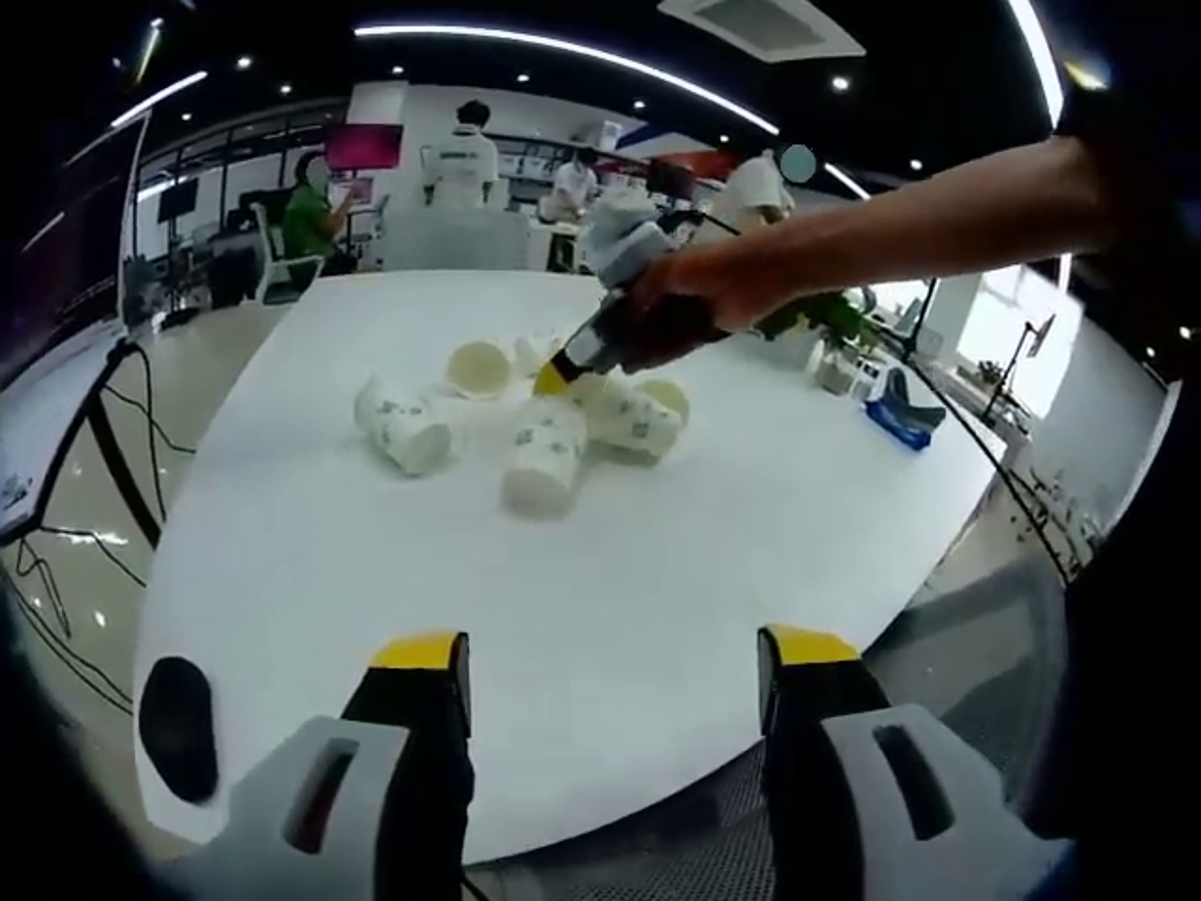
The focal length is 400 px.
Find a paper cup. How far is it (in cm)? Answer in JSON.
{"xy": [552, 427], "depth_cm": 33.3}
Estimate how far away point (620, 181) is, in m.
4.271
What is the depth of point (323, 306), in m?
0.636
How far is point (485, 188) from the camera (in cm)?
188.7
